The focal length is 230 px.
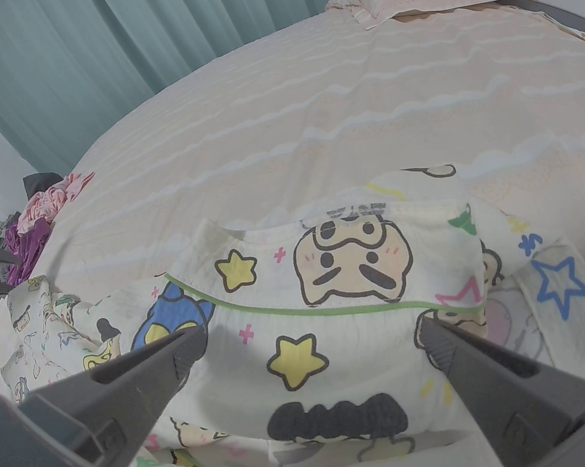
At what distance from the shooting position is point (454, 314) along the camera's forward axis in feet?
0.249

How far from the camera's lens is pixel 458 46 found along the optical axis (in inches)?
7.16

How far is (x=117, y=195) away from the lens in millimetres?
302

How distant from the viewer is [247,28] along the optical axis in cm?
97.3

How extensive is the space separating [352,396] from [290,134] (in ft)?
0.633

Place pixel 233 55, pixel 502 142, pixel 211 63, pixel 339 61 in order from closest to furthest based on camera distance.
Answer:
pixel 502 142 < pixel 339 61 < pixel 233 55 < pixel 211 63

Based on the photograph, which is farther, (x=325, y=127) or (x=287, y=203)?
(x=325, y=127)

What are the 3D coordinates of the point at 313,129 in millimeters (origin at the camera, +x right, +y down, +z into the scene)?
(18, -89, 184)

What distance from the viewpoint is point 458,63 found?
163mm

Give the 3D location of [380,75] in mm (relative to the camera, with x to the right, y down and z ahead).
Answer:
(91, -164, 196)

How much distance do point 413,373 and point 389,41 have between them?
0.385m

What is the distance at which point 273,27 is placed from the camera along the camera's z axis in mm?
977

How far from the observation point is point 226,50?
3.484 ft

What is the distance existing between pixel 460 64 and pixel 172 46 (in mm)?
1518

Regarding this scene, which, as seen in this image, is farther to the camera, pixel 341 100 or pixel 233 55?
pixel 233 55

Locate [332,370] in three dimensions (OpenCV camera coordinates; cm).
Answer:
(1.5, 5.5, 8.4)

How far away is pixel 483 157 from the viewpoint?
0.343ft

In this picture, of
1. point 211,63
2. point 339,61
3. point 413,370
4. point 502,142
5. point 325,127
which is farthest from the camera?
point 211,63

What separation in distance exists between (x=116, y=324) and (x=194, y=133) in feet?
0.891

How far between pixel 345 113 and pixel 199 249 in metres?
0.160

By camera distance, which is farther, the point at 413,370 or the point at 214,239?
the point at 214,239

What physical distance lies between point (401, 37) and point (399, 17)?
15.4 centimetres

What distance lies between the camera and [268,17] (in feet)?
3.052
